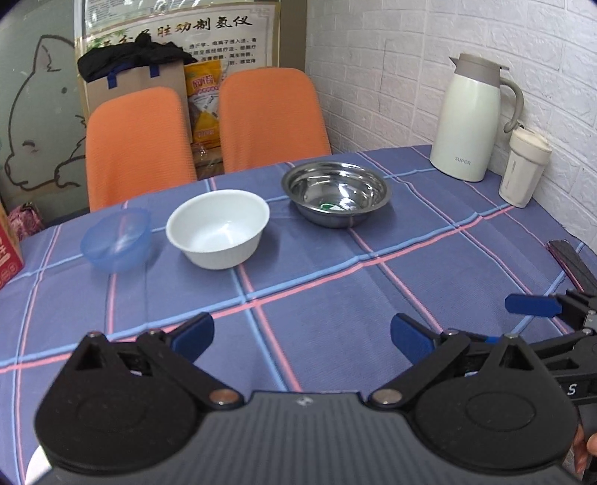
Relative to the camera, the spot at x=290, y=222 sits at a depth of 36.0 centimetres.
In this photo, of the spot at x=262, y=248 and the spot at x=269, y=44, the more distant one is the spot at x=269, y=44.
The image puts the spot at x=376, y=110 at a depth of 83.5 centimetres.
The distance from the camera to the spot at x=125, y=171 is 69.4 centimetres.
The distance separating the spot at x=304, y=66 and the spot at x=290, y=222 is roughly 119.1 centimetres.
